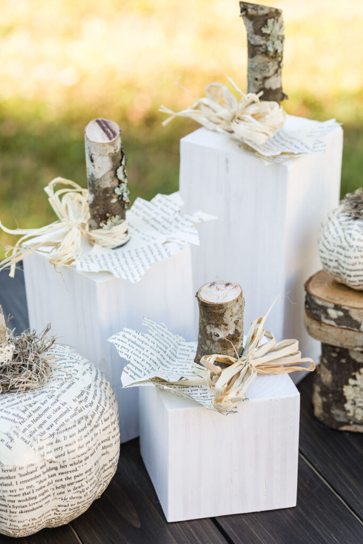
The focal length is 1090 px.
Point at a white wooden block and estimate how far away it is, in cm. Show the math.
Position in the image: (261, 222)
Endpoints: (228, 137), (300, 376)
Span in pixels = sqrt((300 - 228)**2 + (376 - 137)**2) = 250 px
True span ~ 18.7 cm
Distance from the camera = focal length * true span / span in pixels = 1090 * 18.7 / 250 = 81.5 cm
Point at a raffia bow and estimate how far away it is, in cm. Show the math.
Position in the image: (234, 114)
Endpoints: (160, 107), (283, 121)
Span in pixels = sqrt((283 - 160)**2 + (121 - 107)**2) = 124 px
True span ~ 9.1 cm
Distance from the camera = focal length * true span / span in pixels = 1090 * 9.1 / 124 = 80.0 cm
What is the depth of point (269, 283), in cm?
81.4
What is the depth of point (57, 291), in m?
0.759
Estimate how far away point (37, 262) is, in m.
0.765
